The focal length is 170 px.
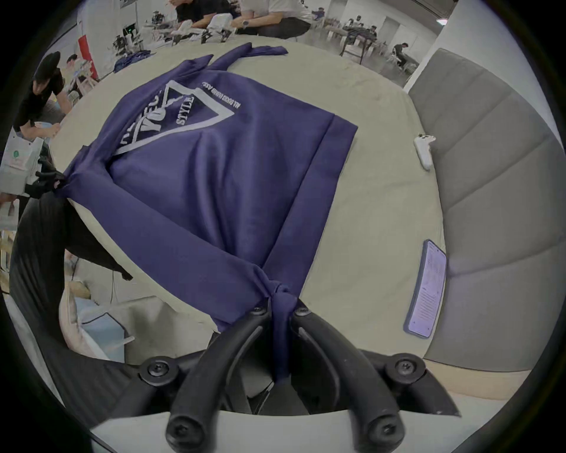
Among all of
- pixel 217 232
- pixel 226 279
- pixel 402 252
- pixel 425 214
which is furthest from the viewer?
pixel 425 214

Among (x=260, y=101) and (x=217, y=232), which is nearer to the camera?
(x=217, y=232)

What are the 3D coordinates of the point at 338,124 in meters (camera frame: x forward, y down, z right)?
(0.241, -0.173, 0.095)

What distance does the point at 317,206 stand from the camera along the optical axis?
0.676 ft

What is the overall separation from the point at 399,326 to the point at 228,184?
1.013 ft

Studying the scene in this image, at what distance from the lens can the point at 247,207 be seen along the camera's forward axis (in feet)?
0.595

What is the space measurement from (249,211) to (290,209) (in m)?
0.050

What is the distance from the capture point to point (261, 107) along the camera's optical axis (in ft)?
0.723

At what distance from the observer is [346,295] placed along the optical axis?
0.185 meters

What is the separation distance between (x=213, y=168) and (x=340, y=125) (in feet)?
0.711

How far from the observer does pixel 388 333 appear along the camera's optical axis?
17.5 cm

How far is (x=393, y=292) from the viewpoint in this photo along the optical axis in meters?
0.195

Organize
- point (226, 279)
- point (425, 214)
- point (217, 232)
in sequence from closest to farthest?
point (226, 279), point (217, 232), point (425, 214)

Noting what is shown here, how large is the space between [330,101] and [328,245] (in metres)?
0.332

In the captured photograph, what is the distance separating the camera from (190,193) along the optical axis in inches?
6.93

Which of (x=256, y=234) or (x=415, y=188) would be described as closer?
(x=256, y=234)

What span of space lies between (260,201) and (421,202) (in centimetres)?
31.1

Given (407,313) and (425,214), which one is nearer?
(407,313)

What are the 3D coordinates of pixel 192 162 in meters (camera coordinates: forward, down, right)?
(0.186, -0.083, -0.117)

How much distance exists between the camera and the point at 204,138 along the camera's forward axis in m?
0.198

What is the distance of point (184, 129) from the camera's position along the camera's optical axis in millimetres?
203

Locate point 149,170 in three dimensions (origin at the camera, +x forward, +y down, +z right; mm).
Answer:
(174, -78, -183)

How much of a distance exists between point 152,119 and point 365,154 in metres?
0.384
